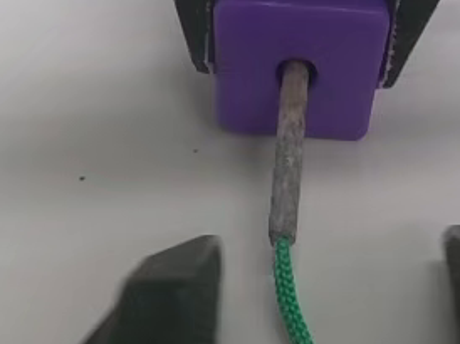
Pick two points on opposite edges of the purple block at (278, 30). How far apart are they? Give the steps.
True size ≈ 2.8 cm
Edges: (214, 26), (387, 37)
Size in pixels = √((387 − 214)² + (37 − 26)²) = 173 px
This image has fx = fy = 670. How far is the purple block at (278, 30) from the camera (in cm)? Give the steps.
Depth = focal length × true size ÷ size in pixels = 670 × 2.8 ÷ 173 = 10.8 cm
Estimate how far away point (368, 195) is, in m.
0.118
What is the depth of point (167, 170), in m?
0.123
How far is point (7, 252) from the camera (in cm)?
11.2
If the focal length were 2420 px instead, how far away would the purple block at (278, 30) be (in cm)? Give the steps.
Depth = focal length × true size ÷ size in pixels = 2420 × 2.8 ÷ 173 = 39.2 cm
